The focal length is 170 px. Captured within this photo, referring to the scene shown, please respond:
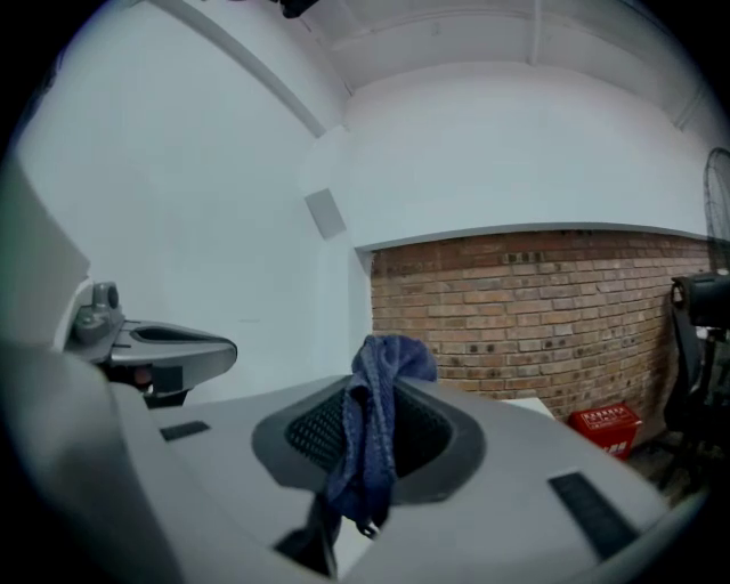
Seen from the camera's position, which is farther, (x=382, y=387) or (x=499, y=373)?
(x=499, y=373)

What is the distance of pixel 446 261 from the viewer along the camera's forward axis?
31.78 inches

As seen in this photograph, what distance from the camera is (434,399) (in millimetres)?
71

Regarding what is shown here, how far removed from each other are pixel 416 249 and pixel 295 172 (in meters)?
0.724

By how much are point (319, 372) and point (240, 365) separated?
0.395m

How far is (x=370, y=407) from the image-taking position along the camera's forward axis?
0.088 meters

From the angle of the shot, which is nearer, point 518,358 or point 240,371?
point 240,371

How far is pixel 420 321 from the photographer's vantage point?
828mm

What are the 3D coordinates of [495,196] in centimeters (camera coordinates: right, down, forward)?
(53.9, -41.6, 59.2)

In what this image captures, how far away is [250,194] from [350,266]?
519mm

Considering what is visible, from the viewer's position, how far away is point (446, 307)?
2.571 feet

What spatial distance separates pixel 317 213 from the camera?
0.781m

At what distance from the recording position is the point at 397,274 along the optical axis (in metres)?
0.905

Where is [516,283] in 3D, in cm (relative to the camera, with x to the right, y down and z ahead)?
(67.1, -4.2, 65.8)

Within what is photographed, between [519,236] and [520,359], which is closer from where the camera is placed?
[520,359]

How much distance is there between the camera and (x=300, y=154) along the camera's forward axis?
714 millimetres

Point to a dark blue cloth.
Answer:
[386,363]

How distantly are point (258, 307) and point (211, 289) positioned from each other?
0.546ft
